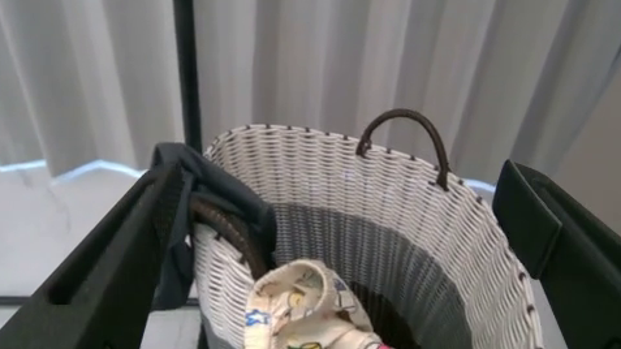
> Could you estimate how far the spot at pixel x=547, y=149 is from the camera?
approximately 53.1 in
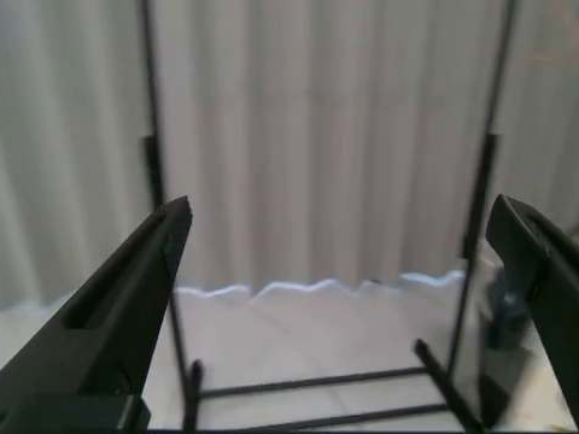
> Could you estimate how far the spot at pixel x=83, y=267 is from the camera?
approximately 59.3 in
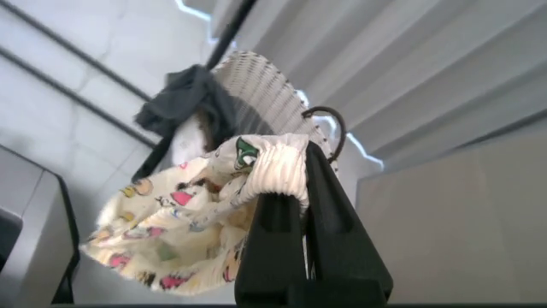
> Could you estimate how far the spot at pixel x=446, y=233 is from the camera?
approximately 36.4 in
